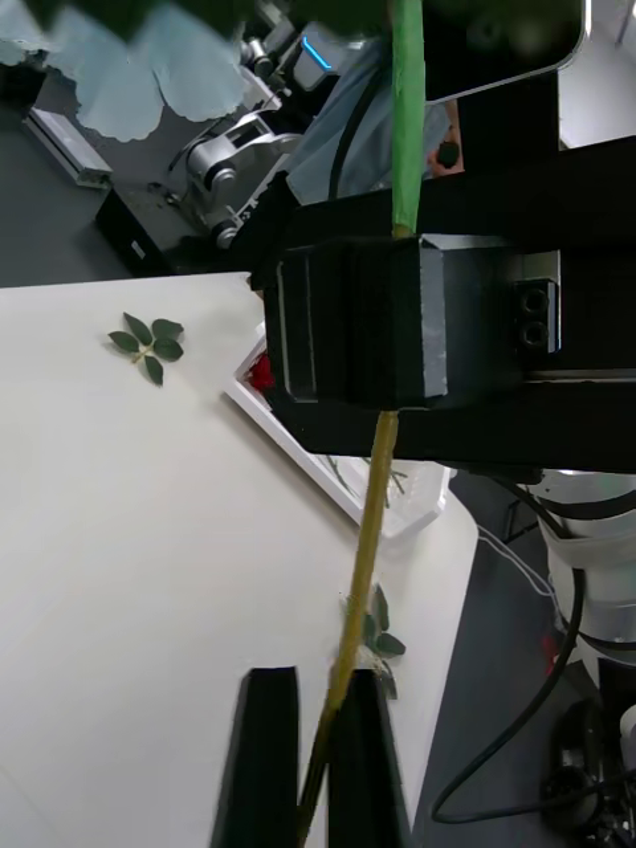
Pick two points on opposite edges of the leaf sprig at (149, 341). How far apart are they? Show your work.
Physical span ≈ 7.8 cm
Opposite edges: (127, 326), (176, 360)
Span in the image = sqrt((176 - 127)^2 + (360 - 326)^2) = 60 px
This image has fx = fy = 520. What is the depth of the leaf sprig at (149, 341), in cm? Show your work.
Depth = focal length * physical span / span in the image = 520 * 7.8 / 60 = 67.6 cm
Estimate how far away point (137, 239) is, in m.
2.144
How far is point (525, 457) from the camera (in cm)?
11.5
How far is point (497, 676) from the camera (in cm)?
210.7
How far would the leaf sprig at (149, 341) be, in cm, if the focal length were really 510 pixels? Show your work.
Depth = focal length * physical span / span in the image = 510 * 7.8 / 60 = 66.3 cm
